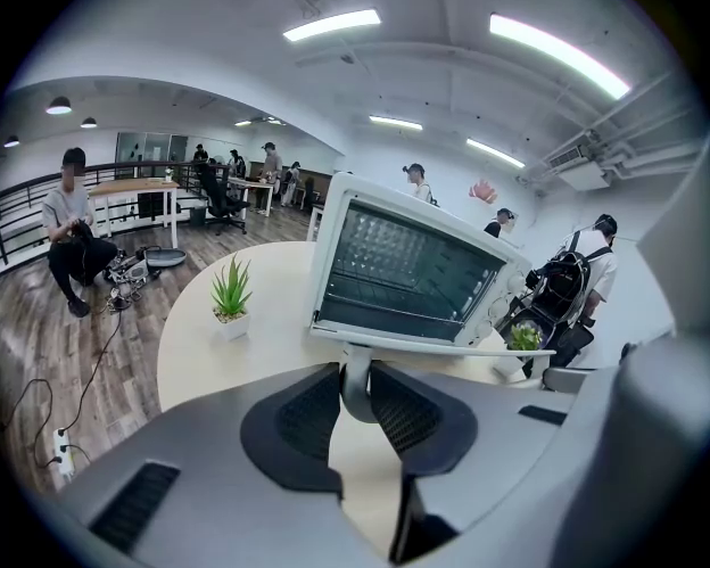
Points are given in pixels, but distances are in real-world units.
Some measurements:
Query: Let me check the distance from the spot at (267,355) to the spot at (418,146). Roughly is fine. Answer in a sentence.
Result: That's roughly 537 cm.
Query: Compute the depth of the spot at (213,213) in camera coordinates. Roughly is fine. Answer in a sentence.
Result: It's about 194 cm away.
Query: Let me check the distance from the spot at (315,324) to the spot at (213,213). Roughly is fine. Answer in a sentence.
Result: That's roughly 279 cm.
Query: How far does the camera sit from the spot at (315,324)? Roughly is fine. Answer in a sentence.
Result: The camera is 29 cm from the spot at (315,324).
